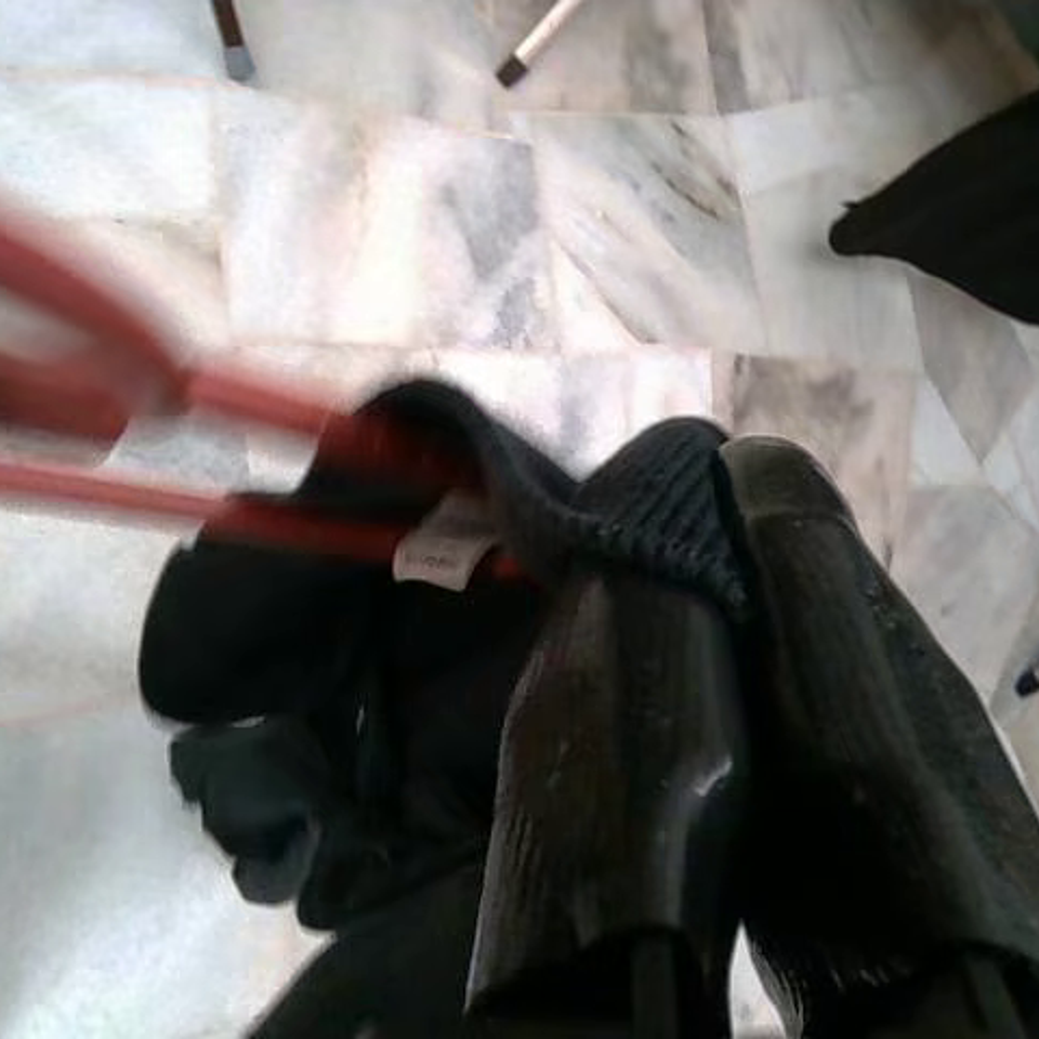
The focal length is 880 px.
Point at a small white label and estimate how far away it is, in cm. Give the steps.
Location: (442, 553)
Edge pixels: (421, 524), (471, 572)
Size in the image = √((471 - 421)² + (572 - 524)²) = 69 px
Physical size ≈ 1.0 cm
Distance from the camera = focal length × physical size / size in the image = 880 × 1.0 / 69 = 12.8 cm
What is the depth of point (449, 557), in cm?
12.9
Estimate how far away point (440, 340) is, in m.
0.91
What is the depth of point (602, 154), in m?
1.07
